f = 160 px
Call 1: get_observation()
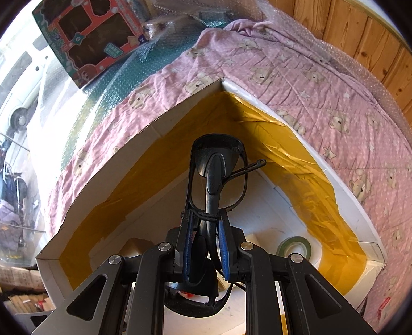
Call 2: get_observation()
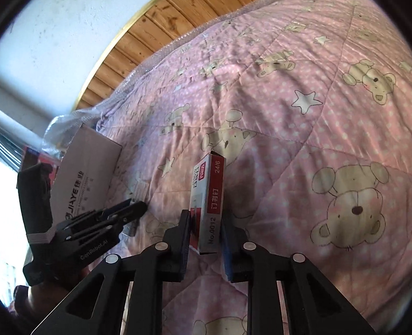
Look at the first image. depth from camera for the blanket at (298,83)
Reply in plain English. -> I'd say 25.9 centimetres.
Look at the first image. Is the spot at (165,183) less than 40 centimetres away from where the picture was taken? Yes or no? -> yes
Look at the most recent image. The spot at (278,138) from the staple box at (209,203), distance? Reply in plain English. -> That's roughly 7.5 centimetres.
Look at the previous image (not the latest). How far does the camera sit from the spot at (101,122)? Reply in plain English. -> Around 29.9 centimetres.
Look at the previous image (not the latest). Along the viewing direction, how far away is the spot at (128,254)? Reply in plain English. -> About 19.1 centimetres.
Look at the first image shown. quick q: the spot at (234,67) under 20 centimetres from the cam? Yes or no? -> no
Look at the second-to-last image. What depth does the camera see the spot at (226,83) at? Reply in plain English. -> Approximately 12.2 centimetres.
